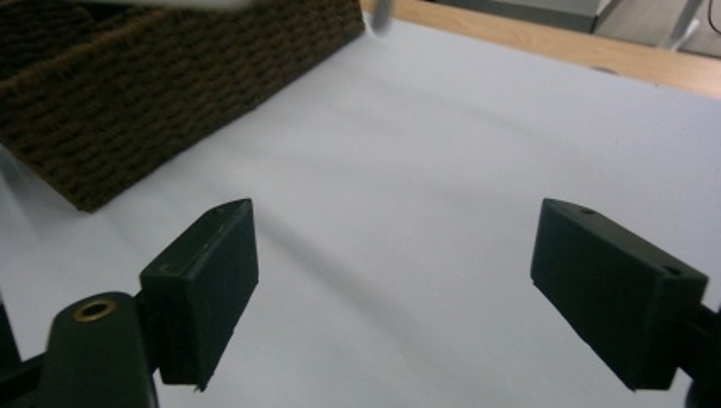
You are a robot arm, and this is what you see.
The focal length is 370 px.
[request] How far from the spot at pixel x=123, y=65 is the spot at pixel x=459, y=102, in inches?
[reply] 11.6 in
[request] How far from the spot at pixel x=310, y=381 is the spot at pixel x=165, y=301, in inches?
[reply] 6.7 in
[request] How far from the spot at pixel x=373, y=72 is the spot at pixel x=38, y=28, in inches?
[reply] 16.0 in
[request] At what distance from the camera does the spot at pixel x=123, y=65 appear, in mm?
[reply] 299 mm
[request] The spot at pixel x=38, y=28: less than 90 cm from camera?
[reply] yes
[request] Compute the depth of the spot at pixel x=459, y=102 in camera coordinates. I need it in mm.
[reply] 352 mm
